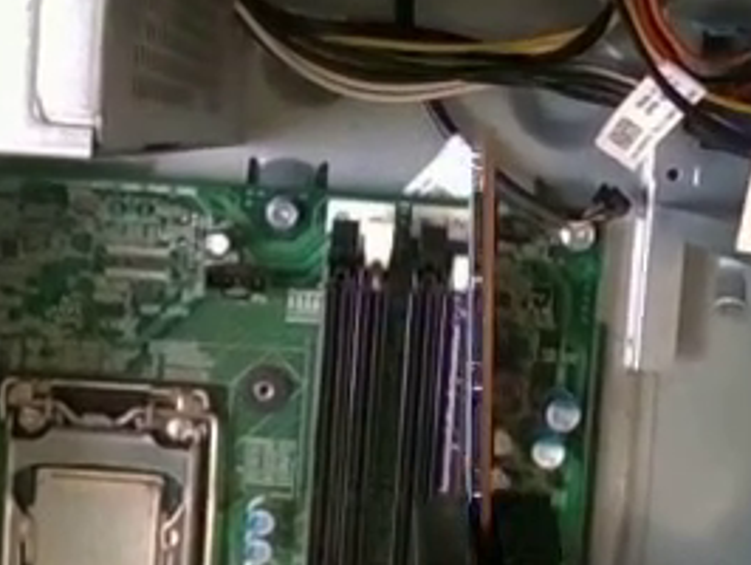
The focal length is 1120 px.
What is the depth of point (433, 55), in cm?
27.2
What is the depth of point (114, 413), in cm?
27.1
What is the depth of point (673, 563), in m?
0.298
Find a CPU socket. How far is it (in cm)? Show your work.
Location: (105, 461)
Opposite edges: (7, 515), (210, 515)
Span in the image = 210 - 7 = 203 px
Actual span ~ 4.9 cm
Depth = focal length * actual span / span in the image = 1120 * 4.9 / 203 = 27.0 cm
